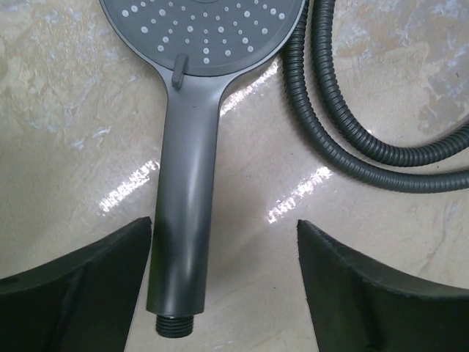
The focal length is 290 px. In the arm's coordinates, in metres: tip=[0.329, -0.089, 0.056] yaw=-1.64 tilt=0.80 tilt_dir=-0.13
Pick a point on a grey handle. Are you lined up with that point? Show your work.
Grey handle: at (179, 249)
Going straight down, the gripper lands at: (221, 211)
Gap right in the picture ≈ -0.021 m
Gap up in the picture ≈ -0.011 m
Picture right, in the arm's axes = (cos(yaw), sin(yaw)) = (cos(-1.64), sin(-1.64)) = (-0.069, -0.998)
Picture up, in the arm's axes = (-sin(yaw), cos(yaw)) = (0.998, -0.069)
Move = gap right * picture right + gap up * picture up = -0.021 * (-0.069, -0.998) + (-0.011) * (0.998, -0.069) = (-0.010, 0.022) m
New position = tip + move = (0.329, -0.089) + (-0.010, 0.022) = (0.319, -0.067) m
Length of the move = sqrt((-0.010)^2 + 0.022^2) = 0.024 m
Lined up (within 0.02 m)? 0.024 >= 0.02, so no
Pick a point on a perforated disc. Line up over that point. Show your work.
Perforated disc: at (225, 36)
Going straight down, the gripper lands at: (221, 211)
Gap right in the picture ≈ 0.001 m
Gap up in the picture ≈ 0.103 m
Picture right, in the arm's axes = (cos(yaw), sin(yaw)) = (cos(-1.64), sin(-1.64)) = (-0.069, -0.998)
Picture up, in the arm's axes = (-sin(yaw), cos(yaw)) = (0.998, -0.069)
Move = gap right * picture right + gap up * picture up = 0.001 * (-0.069, -0.998) + 0.103 * (0.998, -0.069) = (0.103, -0.008) m
New position = tip + move = (0.329, -0.089) + (0.103, -0.008) = (0.432, -0.097) m
Length of the move = sqrt(0.103^2 + (-0.008)^2) = 0.103 m
Lined up already (within 0.02 m)? 0.103 >= 0.02, so no
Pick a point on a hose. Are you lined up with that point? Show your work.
Hose: at (390, 180)
Going straight down, the gripper lands at: (221, 211)
Gap right in the picture ≈ 0.114 m
Gap up in the picture ≈ 0.023 m
Picture right, in the arm's axes = (cos(yaw), sin(yaw)) = (cos(-1.64), sin(-1.64)) = (-0.069, -0.998)
Picture up, in the arm's axes = (-sin(yaw), cos(yaw)) = (0.998, -0.069)
Move = gap right * picture right + gap up * picture up = 0.114 * (-0.069, -0.998) + 0.023 * (0.998, -0.069) = (0.015, -0.115) m
New position = tip + move = (0.329, -0.089) + (0.015, -0.115) = (0.344, -0.204) m
Length of the move = sqrt(0.015^2 + (-0.115)^2) = 0.116 m
Lined up (within 0.02 m)? 0.116 >= 0.02, so no
